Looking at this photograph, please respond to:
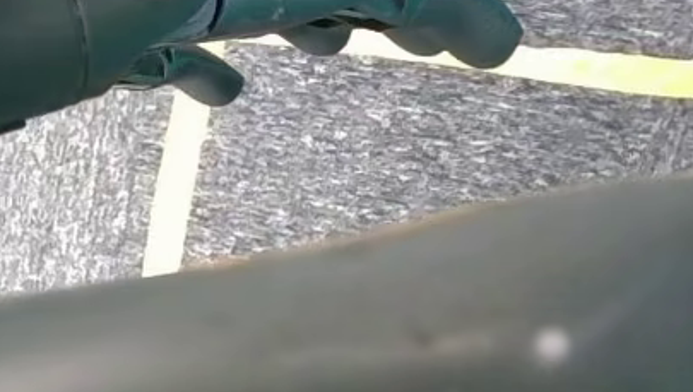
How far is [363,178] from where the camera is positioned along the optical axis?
532 millimetres

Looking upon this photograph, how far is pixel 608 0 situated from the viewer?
1.568 feet

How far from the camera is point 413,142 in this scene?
520 millimetres

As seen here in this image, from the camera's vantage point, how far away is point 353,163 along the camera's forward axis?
53.5 centimetres

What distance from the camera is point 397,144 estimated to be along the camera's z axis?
52.4cm

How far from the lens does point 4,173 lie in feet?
2.104

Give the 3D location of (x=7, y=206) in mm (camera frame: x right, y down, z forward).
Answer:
(-296, 9, 640)

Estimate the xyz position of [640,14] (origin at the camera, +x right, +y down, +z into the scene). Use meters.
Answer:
(0.184, -0.114, 0.472)

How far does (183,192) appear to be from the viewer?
58.1 centimetres

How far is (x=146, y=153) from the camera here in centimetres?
59.2

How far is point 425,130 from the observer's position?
518 mm

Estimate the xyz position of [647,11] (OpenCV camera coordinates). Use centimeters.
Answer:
(18.8, -11.5, 47.1)
